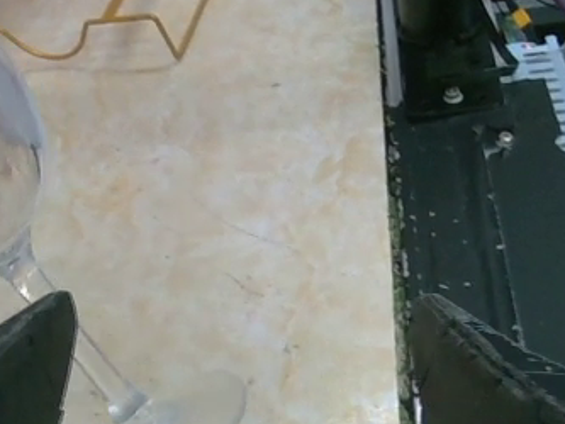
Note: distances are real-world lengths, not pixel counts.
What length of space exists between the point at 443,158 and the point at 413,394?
0.173 meters

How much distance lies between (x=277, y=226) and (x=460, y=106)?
0.523 ft

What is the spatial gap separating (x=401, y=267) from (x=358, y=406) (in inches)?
3.79

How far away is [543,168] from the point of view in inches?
17.41

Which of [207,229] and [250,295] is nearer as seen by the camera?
[250,295]

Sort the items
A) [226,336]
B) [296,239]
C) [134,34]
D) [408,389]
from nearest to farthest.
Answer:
1. [408,389]
2. [226,336]
3. [296,239]
4. [134,34]

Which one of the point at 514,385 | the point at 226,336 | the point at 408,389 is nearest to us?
the point at 514,385

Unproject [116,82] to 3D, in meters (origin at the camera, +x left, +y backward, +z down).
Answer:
(0.152, -0.599, -0.118)

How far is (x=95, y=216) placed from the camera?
1.642ft

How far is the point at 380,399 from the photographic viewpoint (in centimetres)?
37.3

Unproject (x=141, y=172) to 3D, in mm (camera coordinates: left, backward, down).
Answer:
(112, -520, -31)

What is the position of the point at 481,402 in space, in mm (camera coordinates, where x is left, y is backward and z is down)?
(-30, -103, 29)

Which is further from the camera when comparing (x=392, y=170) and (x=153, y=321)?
(x=392, y=170)

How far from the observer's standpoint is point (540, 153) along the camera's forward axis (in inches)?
17.72

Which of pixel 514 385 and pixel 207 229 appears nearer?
pixel 514 385

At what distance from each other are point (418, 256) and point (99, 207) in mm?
243

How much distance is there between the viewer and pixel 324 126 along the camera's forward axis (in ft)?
1.687

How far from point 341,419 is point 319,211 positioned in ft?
0.491

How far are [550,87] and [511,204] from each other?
0.112 meters

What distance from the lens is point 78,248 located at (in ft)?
1.587

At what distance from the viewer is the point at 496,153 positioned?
1.500 ft

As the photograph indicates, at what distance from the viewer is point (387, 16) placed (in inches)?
22.90

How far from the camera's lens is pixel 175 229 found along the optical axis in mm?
477
